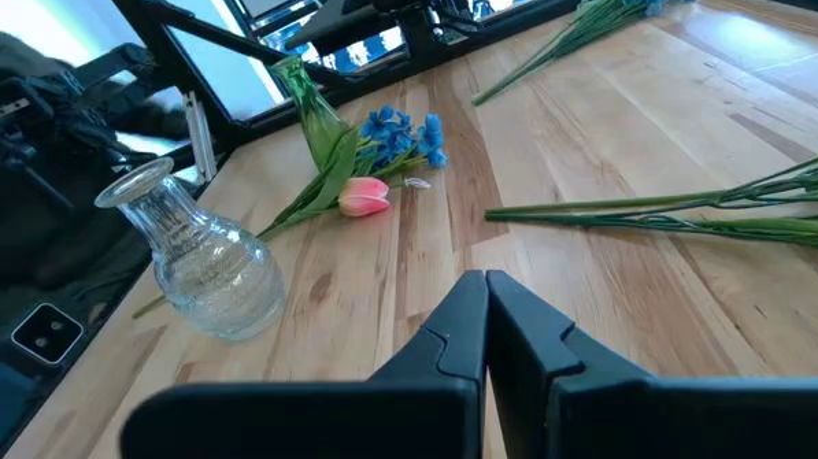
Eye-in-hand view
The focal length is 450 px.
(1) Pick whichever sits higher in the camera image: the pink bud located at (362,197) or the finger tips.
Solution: The pink bud located at (362,197)
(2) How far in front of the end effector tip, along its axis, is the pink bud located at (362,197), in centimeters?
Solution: Roughly 28 centimeters
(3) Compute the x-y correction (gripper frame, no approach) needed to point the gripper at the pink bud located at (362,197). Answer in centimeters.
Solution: 9 centimeters left, then 7 centimeters down
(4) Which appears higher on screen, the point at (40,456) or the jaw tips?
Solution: The jaw tips
